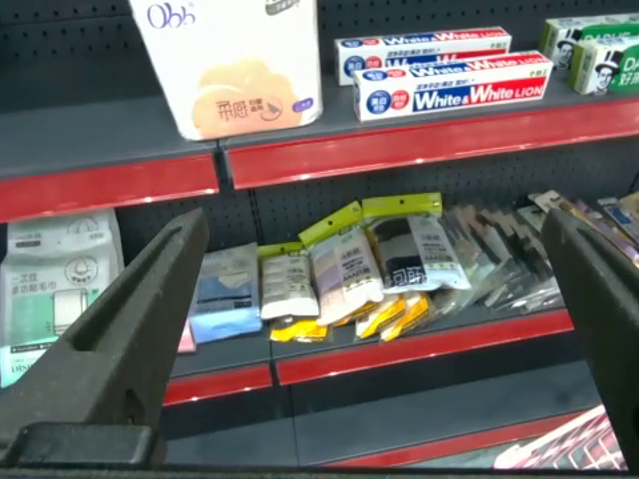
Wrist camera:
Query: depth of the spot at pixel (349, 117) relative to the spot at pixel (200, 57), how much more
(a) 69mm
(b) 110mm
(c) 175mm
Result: (a) 69mm
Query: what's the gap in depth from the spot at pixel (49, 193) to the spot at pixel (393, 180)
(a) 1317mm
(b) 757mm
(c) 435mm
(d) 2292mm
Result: (c) 435mm
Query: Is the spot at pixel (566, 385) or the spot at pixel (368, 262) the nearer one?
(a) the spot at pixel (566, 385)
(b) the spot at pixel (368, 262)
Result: (b) the spot at pixel (368, 262)
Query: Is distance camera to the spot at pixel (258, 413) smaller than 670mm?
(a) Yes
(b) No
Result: (b) No
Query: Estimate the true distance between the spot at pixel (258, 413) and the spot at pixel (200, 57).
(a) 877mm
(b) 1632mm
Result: (a) 877mm
